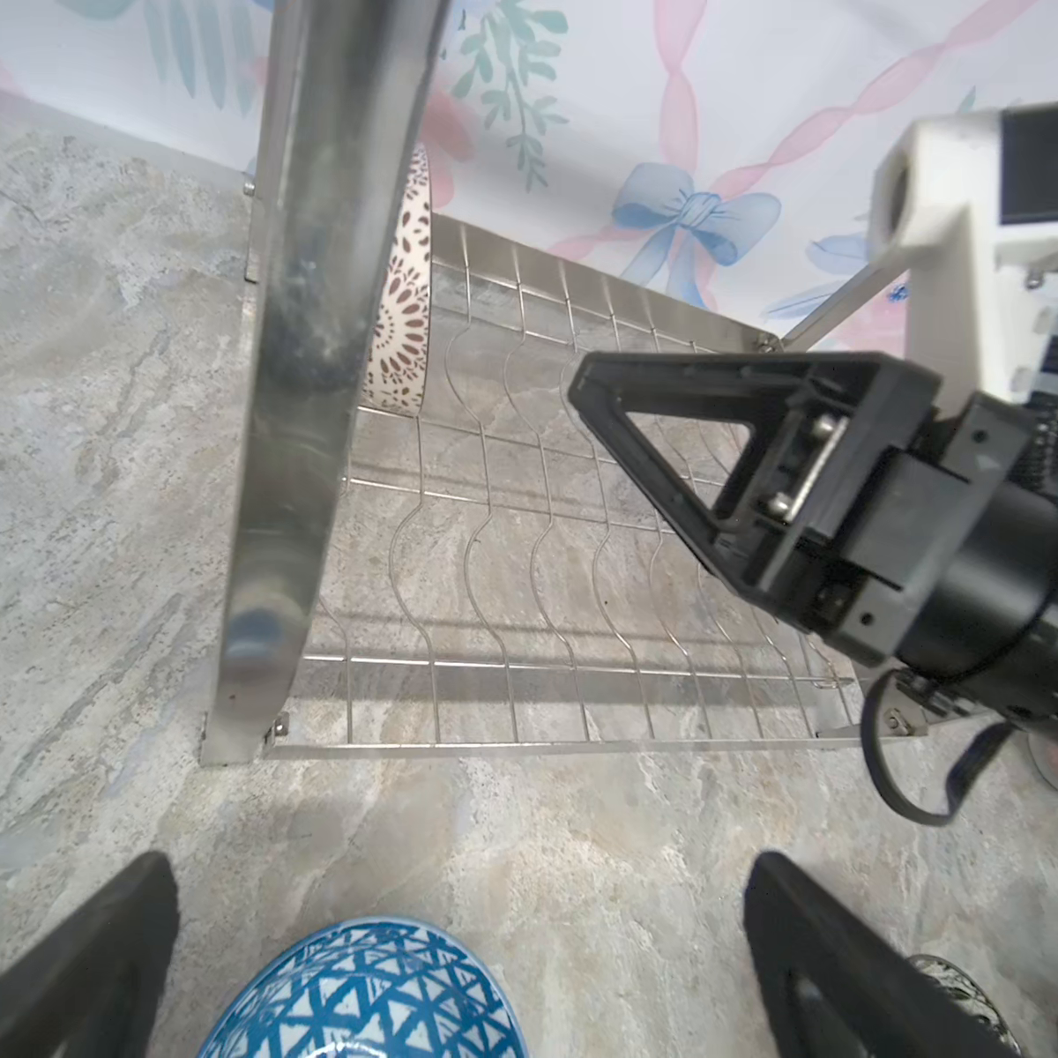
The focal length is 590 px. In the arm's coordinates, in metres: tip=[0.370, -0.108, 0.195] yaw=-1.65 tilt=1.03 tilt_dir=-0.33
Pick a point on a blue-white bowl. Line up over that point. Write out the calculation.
Blue-white bowl: pixel (368, 994)
Where the gripper would land: (287, 897)
Error right in the image ≈ 0.033 m
Error up in the image ≈ -0.032 m
Image right, in the arm's axes = (cos(yaw), sin(yaw)) = (cos(-1.65), sin(-1.65)) = (-0.079, -0.997)
Image up, in the arm's axes = (-sin(yaw), cos(yaw)) = (0.997, -0.079)
Move = error right × image right + error up × image up = 0.033 × (-0.079, -0.997) + (-0.032) × (0.997, -0.079) = (-0.035, -0.030) m
Target = tip + move = (0.370, -0.108) + (-0.035, -0.030) = (0.335, -0.138) m
Distance to move = √((-0.035)² + (-0.030)²) = 0.046 m
Lined up to begin with (within 0.02 m)? 0.046 ≥ 0.02, so no
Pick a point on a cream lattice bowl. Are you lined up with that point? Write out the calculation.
Cream lattice bowl: pixel (404, 301)
Where the gripper would land: (287, 897)
Error right in the image ≈ 0.001 m
Error up in the image ≈ 0.198 m
Image right, in the arm's axes = (cos(yaw), sin(yaw)) = (cos(-1.65), sin(-1.65)) = (-0.079, -0.997)
Image up, in the arm's axes = (-sin(yaw), cos(yaw)) = (0.997, -0.079)
Move = error right × image right + error up × image up = 0.001 × (-0.079, -0.997) + 0.198 × (0.997, -0.079) = (0.197, -0.017) m
Target = tip + move = (0.370, -0.108) + (0.197, -0.017) = (0.567, -0.125) m
Distance to move = √(0.197² + (-0.017)²) = 0.198 m
Lined up (within 0.02 m)? 0.198 ≥ 0.02, so no
